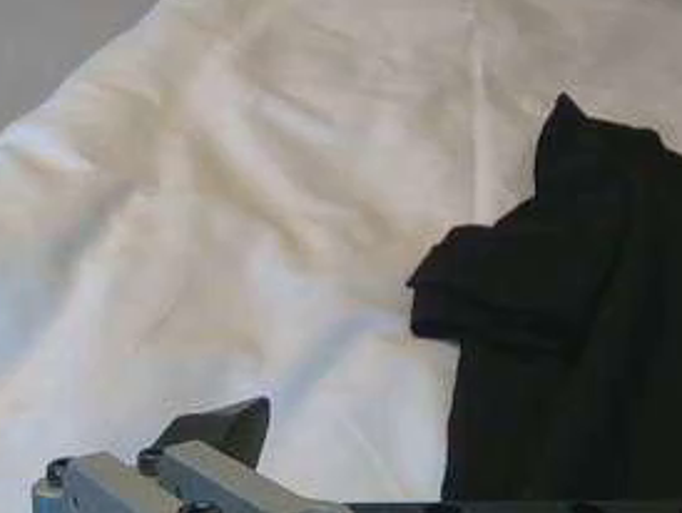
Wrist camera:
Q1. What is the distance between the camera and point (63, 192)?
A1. Roughly 518 millimeters

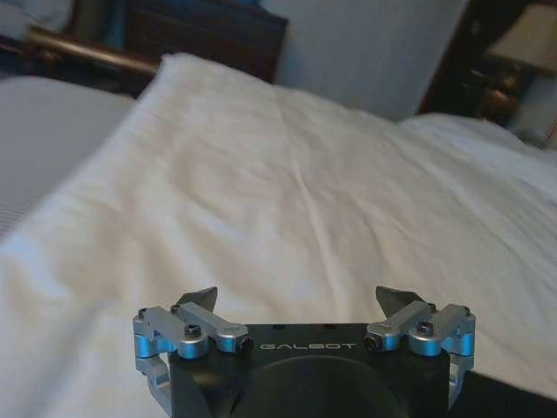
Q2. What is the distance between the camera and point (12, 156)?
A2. Roughly 712 millimeters

